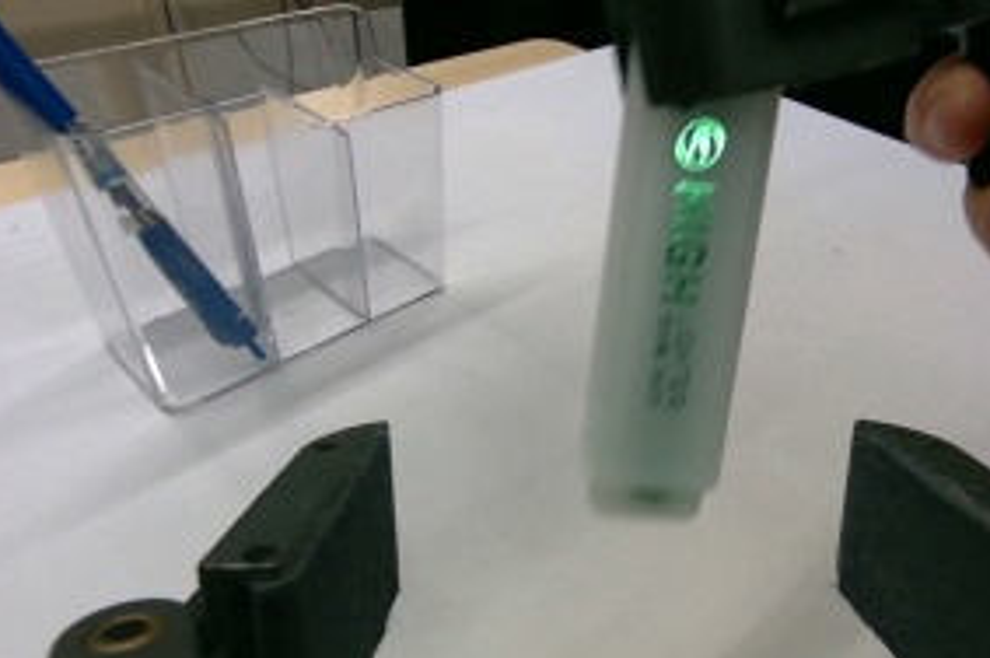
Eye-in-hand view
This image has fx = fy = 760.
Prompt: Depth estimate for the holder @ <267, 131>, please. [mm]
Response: 234 mm

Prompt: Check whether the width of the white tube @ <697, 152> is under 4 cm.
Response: yes

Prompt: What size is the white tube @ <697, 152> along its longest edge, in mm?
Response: 65 mm

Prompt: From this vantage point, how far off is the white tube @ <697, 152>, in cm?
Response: 11.2 cm

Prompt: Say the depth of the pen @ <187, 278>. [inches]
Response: 9.5 in

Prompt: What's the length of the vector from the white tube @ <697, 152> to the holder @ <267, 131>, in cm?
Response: 17.2 cm

